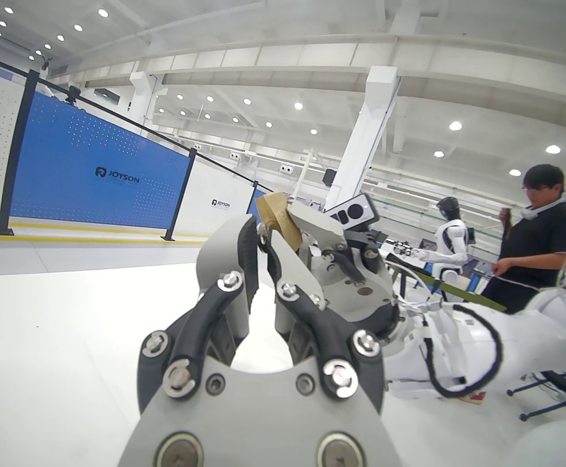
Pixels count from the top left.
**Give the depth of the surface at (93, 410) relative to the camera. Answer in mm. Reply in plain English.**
The camera sees the surface at (93, 410) at a depth of 201 mm.

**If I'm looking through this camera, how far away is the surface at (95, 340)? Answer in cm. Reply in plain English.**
From the viewpoint of this photo, the surface at (95, 340) is 28.7 cm away.

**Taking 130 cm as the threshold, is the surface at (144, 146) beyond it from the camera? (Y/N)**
Y

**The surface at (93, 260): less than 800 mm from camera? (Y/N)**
N

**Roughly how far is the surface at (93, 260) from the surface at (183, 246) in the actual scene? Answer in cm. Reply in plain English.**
The actual distance between the surface at (93, 260) and the surface at (183, 246) is close to 109.5 cm.

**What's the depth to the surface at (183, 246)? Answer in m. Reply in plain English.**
From the lens, the surface at (183, 246) is about 2.594 m away.

